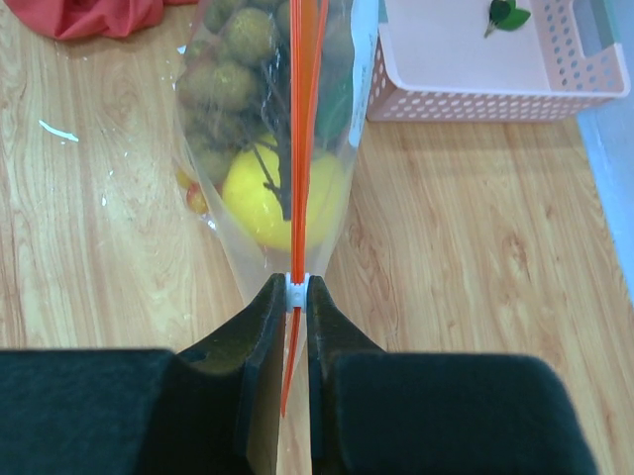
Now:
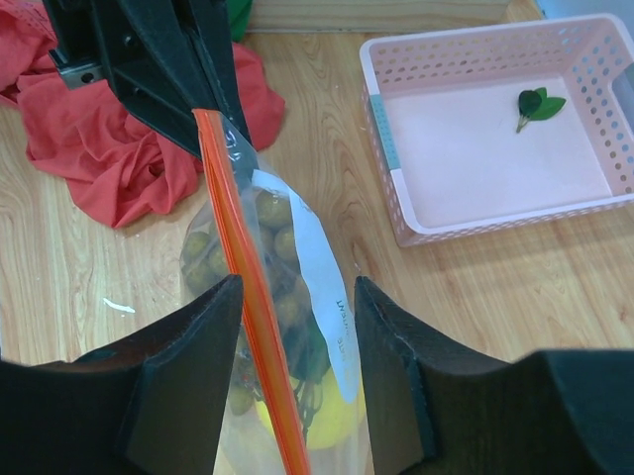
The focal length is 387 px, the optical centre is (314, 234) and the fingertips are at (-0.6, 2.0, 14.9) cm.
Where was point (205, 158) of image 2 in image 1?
out of view
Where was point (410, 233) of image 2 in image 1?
[389, 90]
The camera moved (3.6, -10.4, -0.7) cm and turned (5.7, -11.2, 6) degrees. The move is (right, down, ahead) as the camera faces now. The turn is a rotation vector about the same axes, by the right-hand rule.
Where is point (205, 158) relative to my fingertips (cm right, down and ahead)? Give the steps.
Same point in image 1: out of view, so can't triangulate
Depth ≈ 15.7 cm
Right of the camera = (x − centre x) × depth ÷ focal length = (205 − 314) × 15.7 ÷ 387 = -4.4 cm
Down from the camera = (y − centre y) × depth ÷ focal length = (158 − 234) × 15.7 ÷ 387 = -3.1 cm
Offset = (right, down, depth) − fingertips = (-4.4, -3.1, 15.7) − (-0.6, 2.0, 14.9) = (-3.8, -5.1, 0.8) cm
Is that point where the fingertips would close? no
